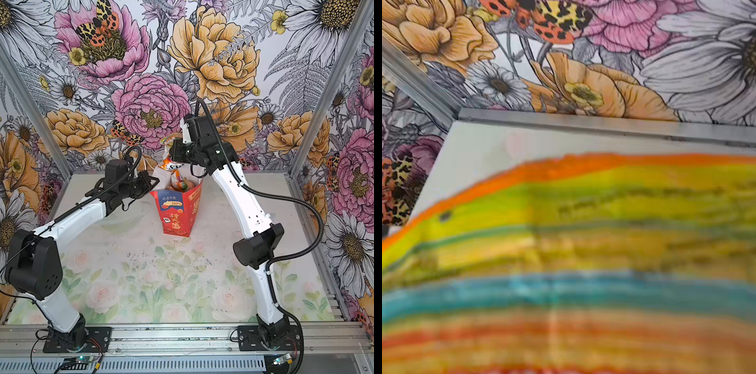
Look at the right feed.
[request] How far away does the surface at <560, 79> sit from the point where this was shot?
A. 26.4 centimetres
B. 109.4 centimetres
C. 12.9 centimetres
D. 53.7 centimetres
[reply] D. 53.7 centimetres
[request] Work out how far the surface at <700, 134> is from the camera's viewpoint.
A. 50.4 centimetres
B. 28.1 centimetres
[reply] A. 50.4 centimetres
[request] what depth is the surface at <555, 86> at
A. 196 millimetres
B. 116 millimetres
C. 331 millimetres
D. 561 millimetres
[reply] D. 561 millimetres
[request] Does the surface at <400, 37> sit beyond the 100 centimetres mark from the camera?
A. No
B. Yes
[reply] A. No
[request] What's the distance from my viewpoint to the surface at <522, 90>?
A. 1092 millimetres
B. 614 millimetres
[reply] B. 614 millimetres
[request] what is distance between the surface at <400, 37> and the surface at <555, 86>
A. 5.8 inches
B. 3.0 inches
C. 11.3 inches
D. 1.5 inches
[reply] C. 11.3 inches
